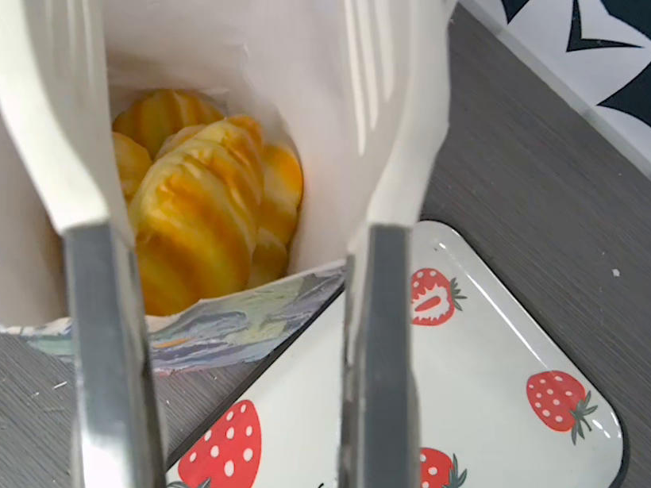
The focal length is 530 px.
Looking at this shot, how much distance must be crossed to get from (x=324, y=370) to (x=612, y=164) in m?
0.359

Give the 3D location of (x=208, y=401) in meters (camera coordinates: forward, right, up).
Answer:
(0.397, -0.091, -0.111)

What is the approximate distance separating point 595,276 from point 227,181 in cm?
40.1

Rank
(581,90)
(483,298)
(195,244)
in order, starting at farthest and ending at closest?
(581,90), (483,298), (195,244)

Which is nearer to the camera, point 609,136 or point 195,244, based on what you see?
point 195,244

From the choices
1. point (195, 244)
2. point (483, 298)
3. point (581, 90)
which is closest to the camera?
point (195, 244)

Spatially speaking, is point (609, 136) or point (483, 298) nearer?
point (483, 298)

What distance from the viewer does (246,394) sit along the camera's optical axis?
1.310ft

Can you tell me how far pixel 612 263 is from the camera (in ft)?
1.753

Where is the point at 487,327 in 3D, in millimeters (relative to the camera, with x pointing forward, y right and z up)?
(478, 136, -67)

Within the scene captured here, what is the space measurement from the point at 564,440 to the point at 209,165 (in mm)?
384

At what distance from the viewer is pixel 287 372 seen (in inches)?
16.49

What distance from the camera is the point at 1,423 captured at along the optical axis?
1.181ft

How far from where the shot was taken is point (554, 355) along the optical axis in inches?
19.17

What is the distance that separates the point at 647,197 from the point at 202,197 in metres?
0.491

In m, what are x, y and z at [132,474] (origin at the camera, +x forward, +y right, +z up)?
(0.062, -0.023, -0.026)

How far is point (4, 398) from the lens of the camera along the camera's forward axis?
1.193 ft

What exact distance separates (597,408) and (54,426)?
0.443 metres

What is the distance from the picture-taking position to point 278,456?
15.85 inches

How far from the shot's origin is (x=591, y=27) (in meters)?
0.507

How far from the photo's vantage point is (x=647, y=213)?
1.840 feet

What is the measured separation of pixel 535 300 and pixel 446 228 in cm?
10.1
